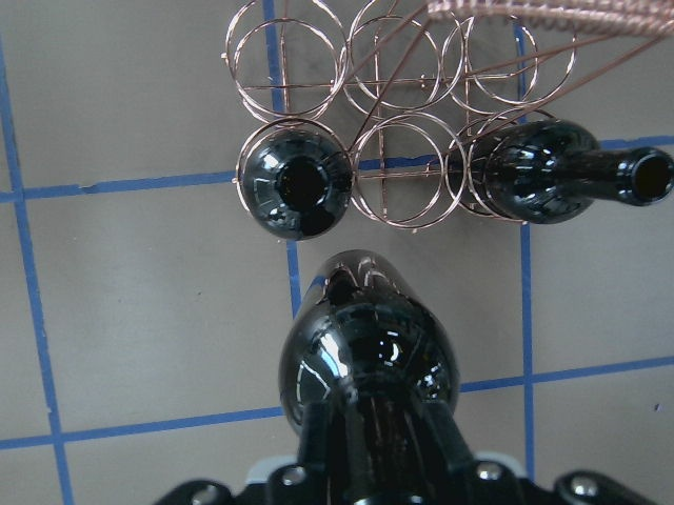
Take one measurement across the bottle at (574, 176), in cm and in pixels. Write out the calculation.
True size ~ 5.9 cm
Edge pixels: (563, 121), (581, 211)
Size in the image = sqrt((581 - 563)**2 + (211 - 121)**2) = 92 px
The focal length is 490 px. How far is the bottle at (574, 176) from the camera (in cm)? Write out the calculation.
Depth = focal length * true size / size in the image = 490 * 5.9 / 92 = 31.4 cm
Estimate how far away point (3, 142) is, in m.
0.438
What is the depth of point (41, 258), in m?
0.454
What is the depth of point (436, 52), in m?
0.462
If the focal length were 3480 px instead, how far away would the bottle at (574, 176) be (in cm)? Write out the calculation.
Depth = focal length * true size / size in the image = 3480 * 5.9 / 92 = 223.2 cm
